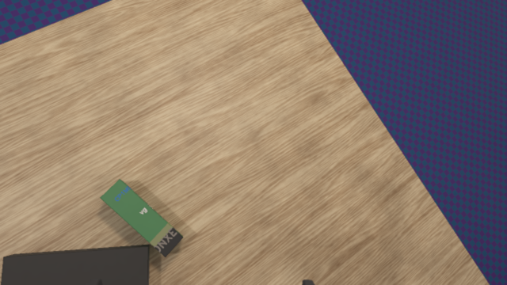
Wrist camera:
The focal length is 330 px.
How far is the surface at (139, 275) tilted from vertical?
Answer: approx. 90 deg
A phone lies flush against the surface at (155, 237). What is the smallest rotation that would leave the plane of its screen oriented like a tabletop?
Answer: approx. 0 deg
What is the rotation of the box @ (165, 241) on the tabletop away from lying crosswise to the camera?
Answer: approx. 42 deg
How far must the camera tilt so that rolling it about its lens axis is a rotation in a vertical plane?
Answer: approx. 72 deg
